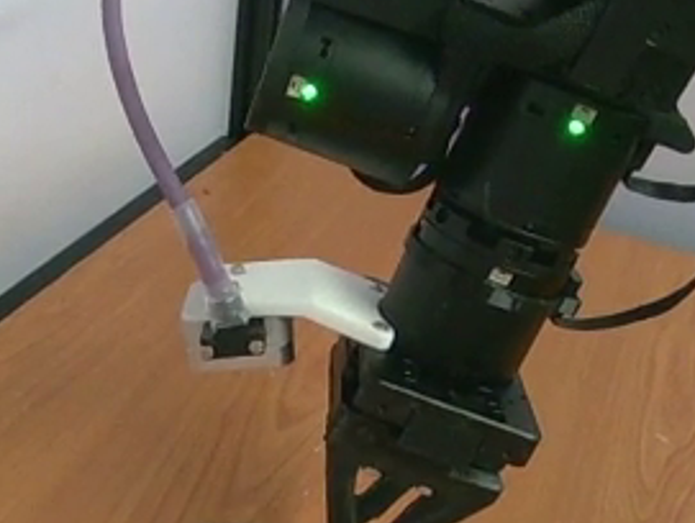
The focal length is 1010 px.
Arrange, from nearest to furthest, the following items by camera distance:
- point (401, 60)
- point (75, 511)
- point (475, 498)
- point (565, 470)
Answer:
point (401, 60) → point (475, 498) → point (75, 511) → point (565, 470)

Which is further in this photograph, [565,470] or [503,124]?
[565,470]

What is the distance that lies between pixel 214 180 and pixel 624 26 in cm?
53.9

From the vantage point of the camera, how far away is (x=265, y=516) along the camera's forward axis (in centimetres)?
49.3

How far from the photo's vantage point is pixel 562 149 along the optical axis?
33.0 cm

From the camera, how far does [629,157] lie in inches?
13.33

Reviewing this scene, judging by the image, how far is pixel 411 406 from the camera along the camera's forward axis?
34.8 centimetres

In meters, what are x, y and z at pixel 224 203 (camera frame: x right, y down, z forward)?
(-0.096, -0.043, 0.778)

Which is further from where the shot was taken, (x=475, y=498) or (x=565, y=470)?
(x=565, y=470)

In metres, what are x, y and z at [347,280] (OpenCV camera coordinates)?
(-0.001, 0.008, 0.379)

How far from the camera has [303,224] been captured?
76.4 centimetres

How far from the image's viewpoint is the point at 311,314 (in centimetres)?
36.3

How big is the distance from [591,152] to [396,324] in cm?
8.7

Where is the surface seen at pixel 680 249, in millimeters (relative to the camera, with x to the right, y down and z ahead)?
(264, -6, 845)

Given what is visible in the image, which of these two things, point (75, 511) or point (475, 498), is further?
point (75, 511)

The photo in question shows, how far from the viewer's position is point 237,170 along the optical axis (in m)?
0.830

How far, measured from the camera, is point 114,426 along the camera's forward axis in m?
0.536

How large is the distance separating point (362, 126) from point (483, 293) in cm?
7.1

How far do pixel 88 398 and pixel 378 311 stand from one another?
9.79 inches

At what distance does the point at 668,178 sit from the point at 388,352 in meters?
0.536

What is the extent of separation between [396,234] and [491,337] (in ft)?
1.364

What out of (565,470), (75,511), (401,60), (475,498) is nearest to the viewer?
(401,60)

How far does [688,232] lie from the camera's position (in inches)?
33.07
